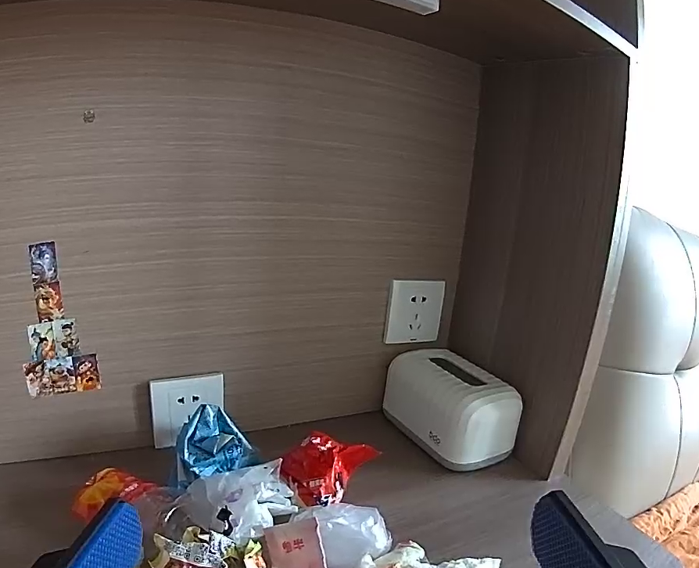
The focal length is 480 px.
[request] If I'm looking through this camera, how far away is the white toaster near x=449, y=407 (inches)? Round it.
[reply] 20 inches.
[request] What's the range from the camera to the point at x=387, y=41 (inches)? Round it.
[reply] 21 inches.
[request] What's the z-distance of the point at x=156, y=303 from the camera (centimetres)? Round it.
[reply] 47 centimetres.
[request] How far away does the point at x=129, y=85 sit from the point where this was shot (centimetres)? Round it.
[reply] 41 centimetres.
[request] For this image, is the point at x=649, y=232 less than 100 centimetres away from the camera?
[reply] Yes.
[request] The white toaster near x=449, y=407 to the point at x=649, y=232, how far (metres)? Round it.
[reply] 0.50 metres.
